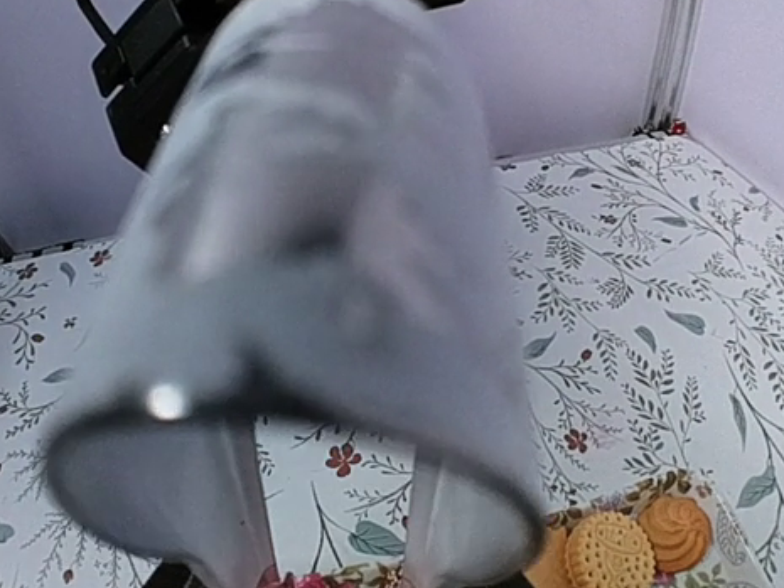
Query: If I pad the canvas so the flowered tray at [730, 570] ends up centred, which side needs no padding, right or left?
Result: left
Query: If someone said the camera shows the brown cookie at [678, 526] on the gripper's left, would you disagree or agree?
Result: disagree
